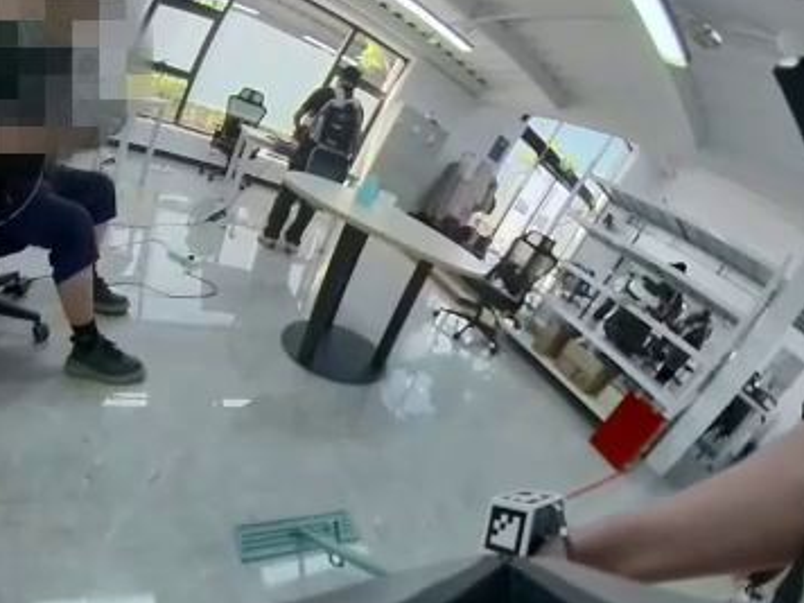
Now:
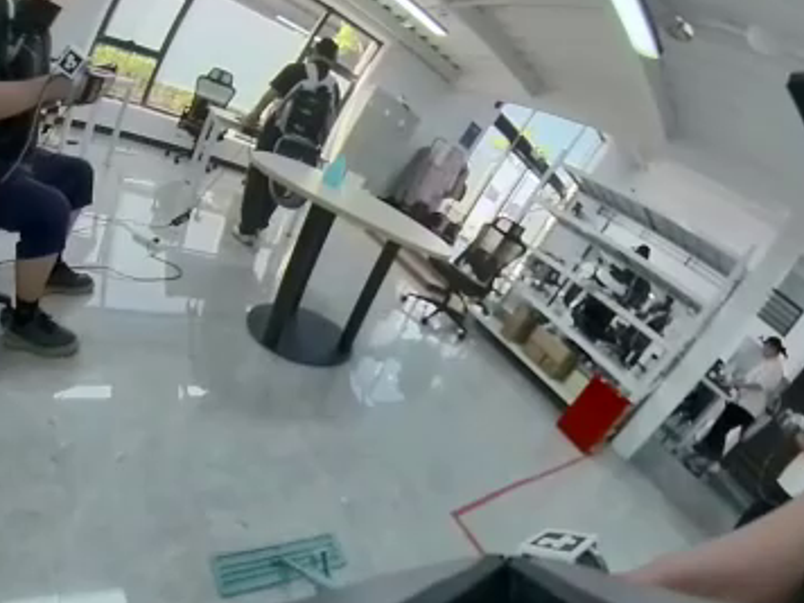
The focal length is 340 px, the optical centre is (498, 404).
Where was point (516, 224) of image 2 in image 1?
[546, 238]
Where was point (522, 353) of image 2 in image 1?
[554, 367]
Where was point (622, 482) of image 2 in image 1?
[656, 499]
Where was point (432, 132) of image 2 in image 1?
[461, 146]
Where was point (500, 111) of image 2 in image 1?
[527, 124]
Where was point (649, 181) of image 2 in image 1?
[678, 190]
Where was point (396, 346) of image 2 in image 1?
[428, 360]
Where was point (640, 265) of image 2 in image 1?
[673, 276]
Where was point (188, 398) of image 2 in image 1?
[223, 413]
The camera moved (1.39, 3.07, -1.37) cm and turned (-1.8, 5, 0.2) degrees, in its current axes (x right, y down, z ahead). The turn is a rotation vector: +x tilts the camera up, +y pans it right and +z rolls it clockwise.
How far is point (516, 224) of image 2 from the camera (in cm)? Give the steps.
Same point in image 1: (546, 238)
Lens distortion: too large to triangulate
Depth by eye ~ 249.6 cm
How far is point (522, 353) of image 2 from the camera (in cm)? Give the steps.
Same point in image 1: (554, 367)
Lens distortion: small
With the camera's turn undone = (554, 367) rotated by (1.8, -5, -0.2) degrees = (524, 356)
Parallax in y = 356 - 353 = 3 px, too small to triangulate
Depth by eye ~ 252.7 cm
